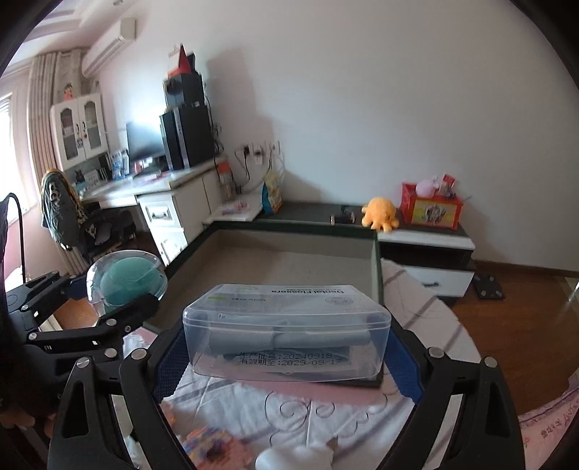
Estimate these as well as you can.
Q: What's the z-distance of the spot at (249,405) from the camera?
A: Estimated at 176 millimetres.
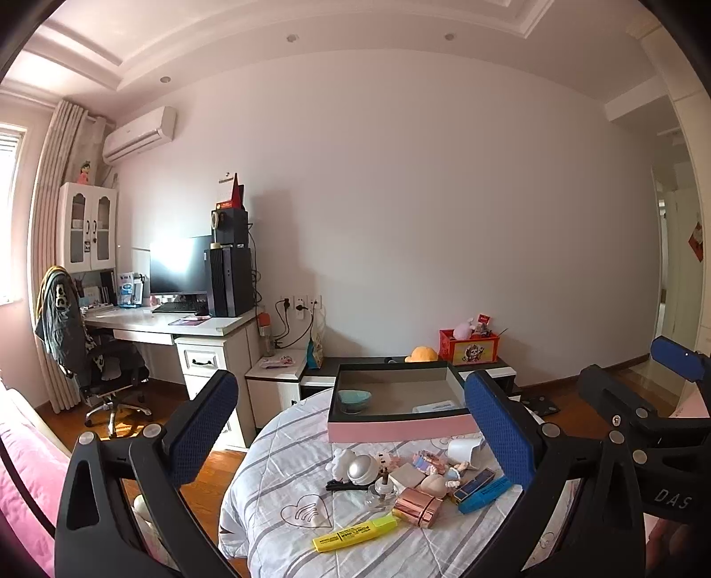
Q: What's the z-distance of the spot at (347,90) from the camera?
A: Estimated at 1501 millimetres.
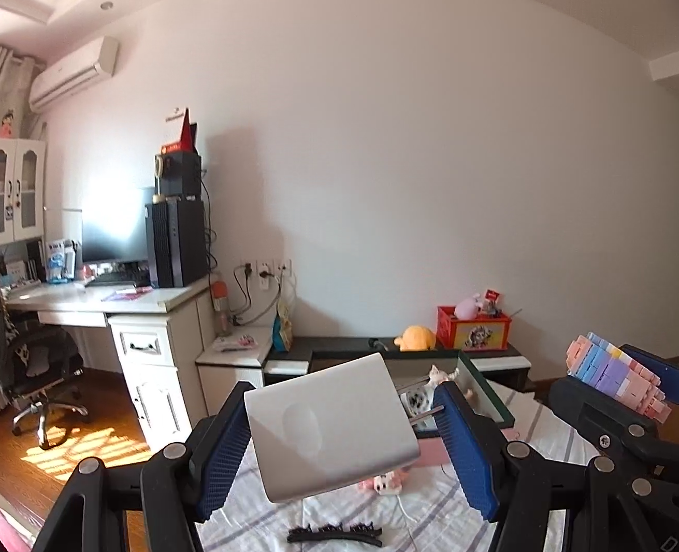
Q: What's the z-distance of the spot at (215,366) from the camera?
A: Estimated at 1204 millimetres.
